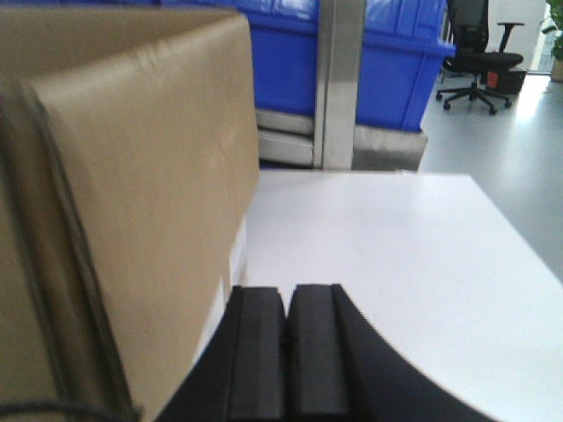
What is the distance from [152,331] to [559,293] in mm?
438

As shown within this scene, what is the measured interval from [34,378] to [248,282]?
32.9cm

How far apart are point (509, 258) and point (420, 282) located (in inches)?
4.82

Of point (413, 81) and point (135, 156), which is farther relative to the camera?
point (413, 81)

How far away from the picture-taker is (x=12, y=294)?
5.08 inches

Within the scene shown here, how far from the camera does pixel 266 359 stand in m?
0.08

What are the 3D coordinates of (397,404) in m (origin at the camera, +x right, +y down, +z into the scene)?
(0.017, 0.030, 0.063)

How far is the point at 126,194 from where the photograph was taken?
133mm

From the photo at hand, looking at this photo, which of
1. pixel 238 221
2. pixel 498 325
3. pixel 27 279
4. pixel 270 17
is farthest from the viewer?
pixel 270 17

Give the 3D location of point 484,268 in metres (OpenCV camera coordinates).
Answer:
(0.225, 0.080, 0.481)

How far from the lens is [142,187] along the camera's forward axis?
144mm

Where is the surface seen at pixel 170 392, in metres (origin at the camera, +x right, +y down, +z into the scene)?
(-0.049, 0.087, 0.194)

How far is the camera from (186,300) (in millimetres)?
199

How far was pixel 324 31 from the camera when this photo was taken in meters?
0.65

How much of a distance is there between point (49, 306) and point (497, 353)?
1.206 feet

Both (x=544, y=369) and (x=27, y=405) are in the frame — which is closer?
(x=27, y=405)

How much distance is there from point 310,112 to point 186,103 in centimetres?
55.2

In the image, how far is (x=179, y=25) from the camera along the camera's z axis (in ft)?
1.11

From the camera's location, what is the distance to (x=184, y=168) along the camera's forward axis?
0.19 meters

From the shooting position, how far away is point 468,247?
0.52 metres

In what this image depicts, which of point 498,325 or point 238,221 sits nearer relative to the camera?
point 238,221

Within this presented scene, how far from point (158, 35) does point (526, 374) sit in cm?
40.1

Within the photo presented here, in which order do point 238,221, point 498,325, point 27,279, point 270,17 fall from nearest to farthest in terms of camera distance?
point 27,279, point 238,221, point 498,325, point 270,17
